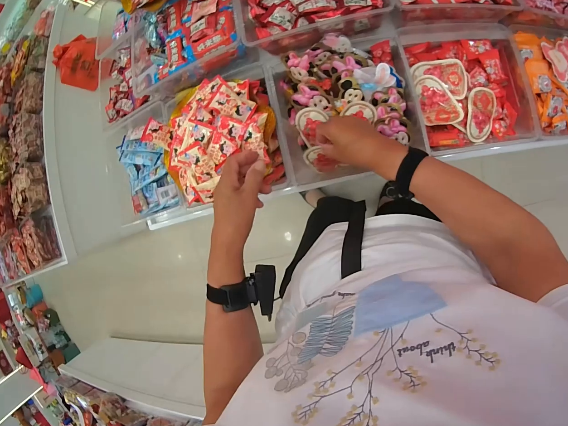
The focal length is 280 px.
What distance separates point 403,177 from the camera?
330 millimetres

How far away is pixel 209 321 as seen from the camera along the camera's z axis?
351 millimetres

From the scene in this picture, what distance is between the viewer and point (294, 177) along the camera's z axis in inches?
19.84

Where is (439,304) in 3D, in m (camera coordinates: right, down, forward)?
(0.110, 0.066, 0.170)

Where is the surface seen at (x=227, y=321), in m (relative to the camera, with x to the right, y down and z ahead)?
(-0.078, 0.141, 0.345)

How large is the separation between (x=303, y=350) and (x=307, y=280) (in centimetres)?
16.4

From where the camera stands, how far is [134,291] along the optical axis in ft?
6.673

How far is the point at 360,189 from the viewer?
4.949 feet

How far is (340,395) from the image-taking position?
0.463 feet

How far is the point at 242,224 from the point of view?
367 millimetres

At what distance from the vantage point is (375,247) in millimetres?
328

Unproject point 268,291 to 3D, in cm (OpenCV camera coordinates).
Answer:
(-2.4, 11.1, 38.5)

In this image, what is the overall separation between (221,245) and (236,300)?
7.6cm

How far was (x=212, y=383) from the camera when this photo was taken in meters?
0.329

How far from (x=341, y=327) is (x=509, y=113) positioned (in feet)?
1.799
